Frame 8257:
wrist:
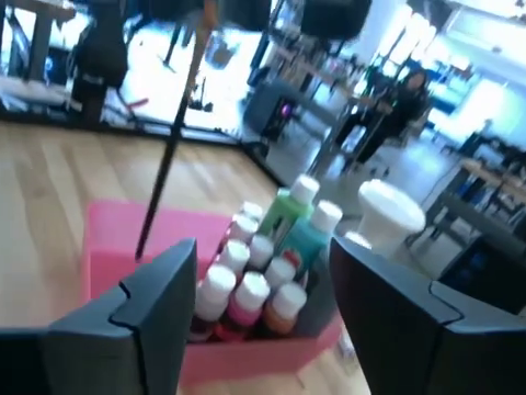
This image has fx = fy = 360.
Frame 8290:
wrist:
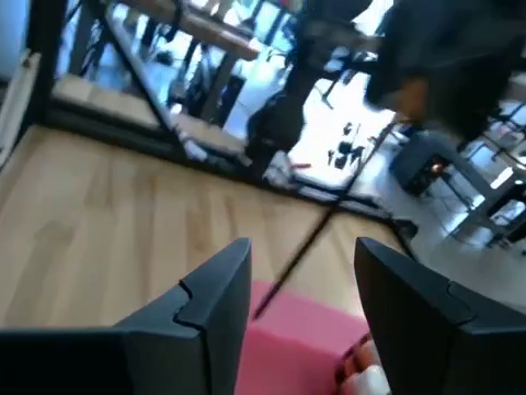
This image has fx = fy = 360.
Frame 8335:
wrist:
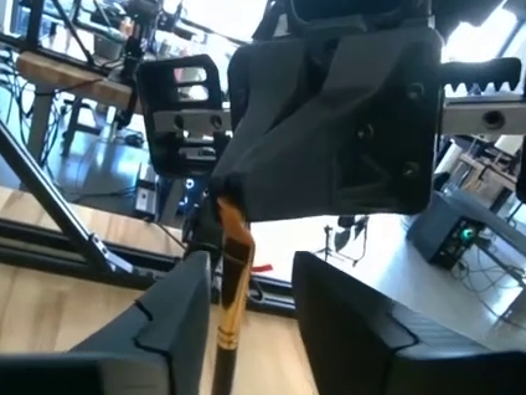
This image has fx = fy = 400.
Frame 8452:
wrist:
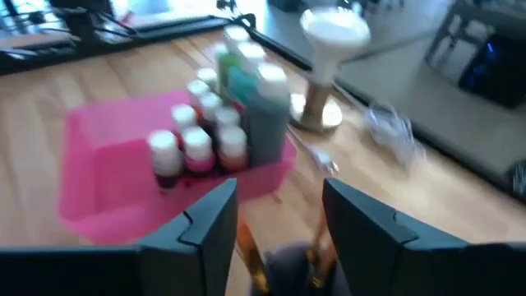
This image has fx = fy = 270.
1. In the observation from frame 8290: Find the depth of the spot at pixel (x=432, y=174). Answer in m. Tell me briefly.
The camera is 3.514 metres from the spot at pixel (x=432, y=174).
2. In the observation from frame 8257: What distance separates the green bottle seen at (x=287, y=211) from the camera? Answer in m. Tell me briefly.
Close to 0.405 metres.
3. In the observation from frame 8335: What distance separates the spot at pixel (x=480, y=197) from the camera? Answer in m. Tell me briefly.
It's roughly 3.635 metres from the lens.
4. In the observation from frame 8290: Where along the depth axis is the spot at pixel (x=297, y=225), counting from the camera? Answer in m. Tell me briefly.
Estimated at 0.654 metres.
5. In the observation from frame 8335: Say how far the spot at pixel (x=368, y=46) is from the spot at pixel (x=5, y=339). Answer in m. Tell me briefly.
It's about 0.463 metres.
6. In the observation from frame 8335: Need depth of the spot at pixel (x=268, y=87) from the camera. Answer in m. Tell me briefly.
The spot at pixel (x=268, y=87) sits about 0.132 metres away.
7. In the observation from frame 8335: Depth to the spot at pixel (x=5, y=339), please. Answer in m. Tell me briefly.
About 0.406 metres.
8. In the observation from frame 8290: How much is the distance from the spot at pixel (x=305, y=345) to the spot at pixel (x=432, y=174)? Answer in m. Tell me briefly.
Estimated: 3.502 metres.
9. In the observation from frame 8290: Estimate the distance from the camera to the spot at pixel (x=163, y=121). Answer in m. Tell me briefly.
Close to 0.573 metres.
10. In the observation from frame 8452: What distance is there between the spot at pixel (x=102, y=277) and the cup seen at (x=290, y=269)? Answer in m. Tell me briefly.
Estimated: 0.283 metres.
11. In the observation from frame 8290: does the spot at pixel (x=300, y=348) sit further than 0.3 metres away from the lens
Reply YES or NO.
YES
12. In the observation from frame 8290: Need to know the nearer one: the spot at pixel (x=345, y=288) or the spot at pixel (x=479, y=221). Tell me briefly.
Closer: the spot at pixel (x=345, y=288)
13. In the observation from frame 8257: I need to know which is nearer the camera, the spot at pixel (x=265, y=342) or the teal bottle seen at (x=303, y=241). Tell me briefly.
The spot at pixel (x=265, y=342), it seems.
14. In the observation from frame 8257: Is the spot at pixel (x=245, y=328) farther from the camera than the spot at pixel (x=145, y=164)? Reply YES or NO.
NO
